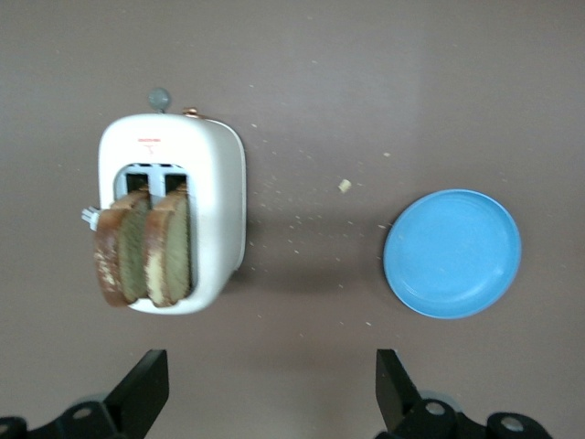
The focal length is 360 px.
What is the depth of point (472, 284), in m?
0.55
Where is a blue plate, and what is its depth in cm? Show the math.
Position in the image: (453, 247)
Edges: (384, 253), (520, 253)
Span in pixels = 520 - 384 = 136 px
Physical span: about 19.7 cm
Depth = focal length * physical span / span in pixels = 360 * 19.7 / 136 = 52.1 cm
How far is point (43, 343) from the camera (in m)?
0.59
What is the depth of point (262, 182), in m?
0.52
